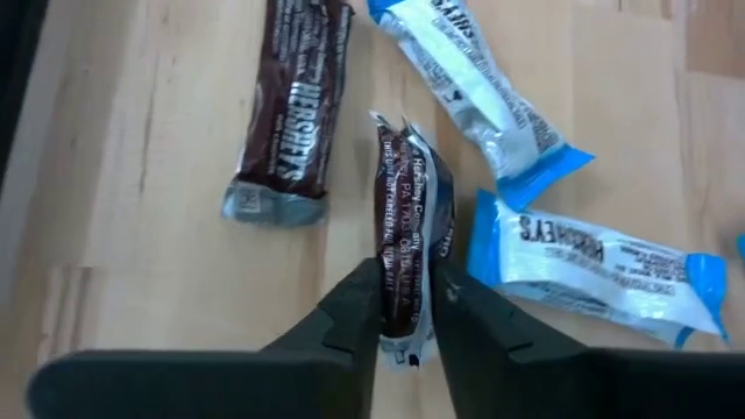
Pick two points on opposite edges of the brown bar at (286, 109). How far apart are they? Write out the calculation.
Physical size ~ 2.5 cm
Edge pixels: (253, 105), (336, 117)
Size in the image = sqrt((336 - 253)**2 + (117 - 105)**2) = 84 px
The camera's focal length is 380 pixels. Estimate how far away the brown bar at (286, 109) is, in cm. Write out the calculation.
Distance from the camera = focal length * physical size / size in the image = 380 * 2.5 / 84 = 11.3 cm
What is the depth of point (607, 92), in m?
0.14
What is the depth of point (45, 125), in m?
0.11
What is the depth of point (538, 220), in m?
0.12
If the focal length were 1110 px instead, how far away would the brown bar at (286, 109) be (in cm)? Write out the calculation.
Distance from the camera = focal length * physical size / size in the image = 1110 * 2.5 / 84 = 33.0 cm
